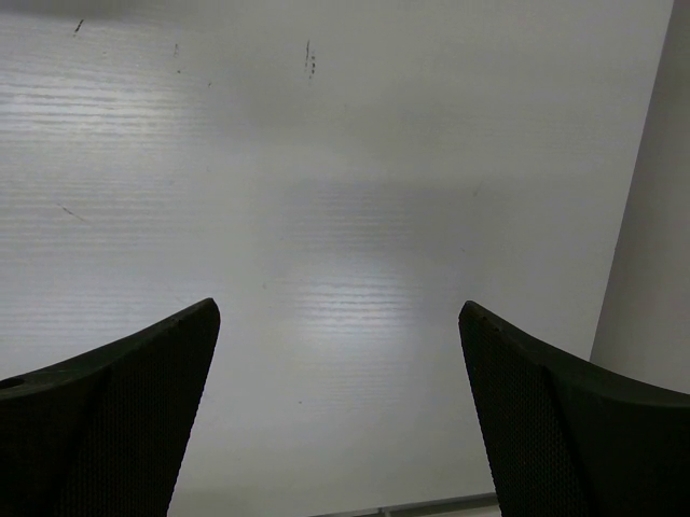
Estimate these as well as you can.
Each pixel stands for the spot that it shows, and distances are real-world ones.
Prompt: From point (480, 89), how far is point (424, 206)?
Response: About 7.9 centimetres.

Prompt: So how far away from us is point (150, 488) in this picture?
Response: About 10.0 centimetres.

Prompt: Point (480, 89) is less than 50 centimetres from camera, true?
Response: Yes.

